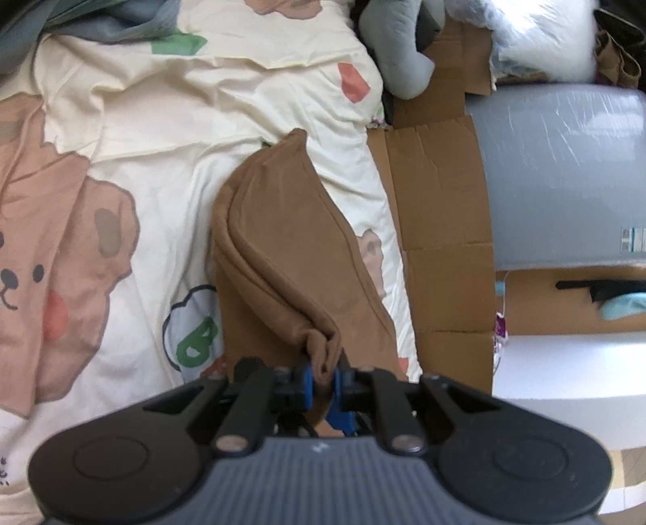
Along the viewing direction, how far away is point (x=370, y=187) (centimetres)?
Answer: 47.9 centimeters
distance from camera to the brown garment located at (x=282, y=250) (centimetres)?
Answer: 28.9 centimeters
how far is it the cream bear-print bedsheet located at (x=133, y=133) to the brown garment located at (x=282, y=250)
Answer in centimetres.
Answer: 17.7 centimeters
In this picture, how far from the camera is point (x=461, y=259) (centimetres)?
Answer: 62.8 centimeters
